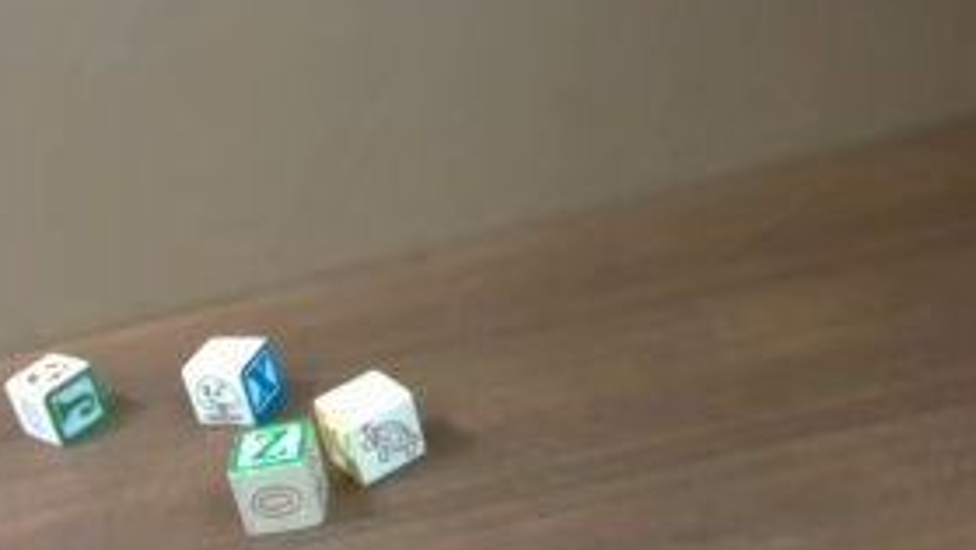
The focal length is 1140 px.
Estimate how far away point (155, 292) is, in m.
0.641
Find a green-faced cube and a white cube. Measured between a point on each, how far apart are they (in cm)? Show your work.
Green-faced cube: pixel (274, 471), depth ≈ 42.4 cm
White cube: pixel (369, 411), depth ≈ 44.5 cm
Offset across the image ≈ 3.9 cm
Depth offset = 44.5 - 42.4 = 2.1 cm
Distance = √(offset across the image² + depth offset²) = √(3.9² + 2.1²) = 4.4 cm
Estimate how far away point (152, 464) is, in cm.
49.7
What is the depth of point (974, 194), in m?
0.565
